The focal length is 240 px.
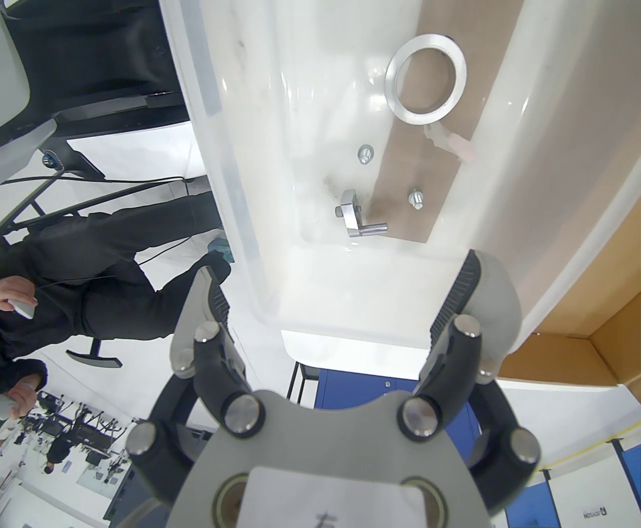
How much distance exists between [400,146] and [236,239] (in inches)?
5.50

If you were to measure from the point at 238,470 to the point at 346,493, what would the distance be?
0.024 meters

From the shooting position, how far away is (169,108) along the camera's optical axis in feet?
1.819

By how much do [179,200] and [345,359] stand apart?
0.725 meters

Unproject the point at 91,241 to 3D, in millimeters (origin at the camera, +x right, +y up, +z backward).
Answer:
(-659, 30, -619)

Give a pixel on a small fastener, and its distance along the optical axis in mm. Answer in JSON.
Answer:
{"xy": [366, 154], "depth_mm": 187}

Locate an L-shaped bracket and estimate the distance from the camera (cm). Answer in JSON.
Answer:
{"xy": [353, 217], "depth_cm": 20.3}

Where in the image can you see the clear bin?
(239,199)

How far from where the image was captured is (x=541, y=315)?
0.151 metres

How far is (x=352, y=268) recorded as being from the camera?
26.9cm

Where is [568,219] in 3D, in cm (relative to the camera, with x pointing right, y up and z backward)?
(13.9, 1.9, -13.5)

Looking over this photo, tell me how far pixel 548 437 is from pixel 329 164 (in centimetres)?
386.9

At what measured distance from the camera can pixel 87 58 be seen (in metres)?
0.423

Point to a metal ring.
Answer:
(419, 117)

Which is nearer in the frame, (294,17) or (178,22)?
(178,22)

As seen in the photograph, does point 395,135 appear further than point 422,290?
No

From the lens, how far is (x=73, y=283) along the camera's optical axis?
0.697 m

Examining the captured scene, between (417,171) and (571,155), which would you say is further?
(417,171)

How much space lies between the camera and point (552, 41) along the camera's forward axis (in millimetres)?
134

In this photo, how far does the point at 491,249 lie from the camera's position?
0.728 ft

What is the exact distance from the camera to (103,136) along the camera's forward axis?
0.564m
